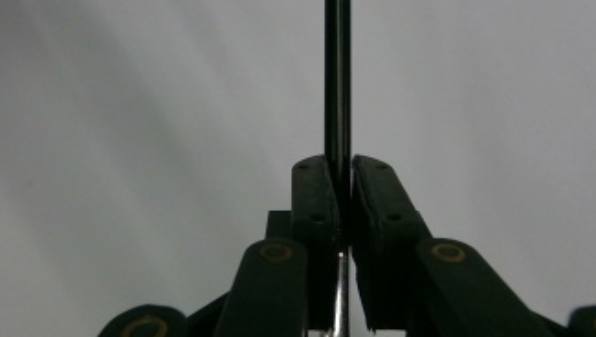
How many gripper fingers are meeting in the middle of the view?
Two fingers are meeting in the middle.
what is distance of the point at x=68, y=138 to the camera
228 mm
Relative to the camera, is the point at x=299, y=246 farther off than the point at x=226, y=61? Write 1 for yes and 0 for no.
0
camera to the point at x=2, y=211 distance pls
228 mm
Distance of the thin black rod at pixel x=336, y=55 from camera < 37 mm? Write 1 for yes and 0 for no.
0
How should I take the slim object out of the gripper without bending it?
Support it with one hand and open the jaws before gently lifting it away.
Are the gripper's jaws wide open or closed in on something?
Closed in on something
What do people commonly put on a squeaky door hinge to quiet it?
A little oil
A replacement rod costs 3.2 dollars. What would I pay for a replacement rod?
3.2 dollars
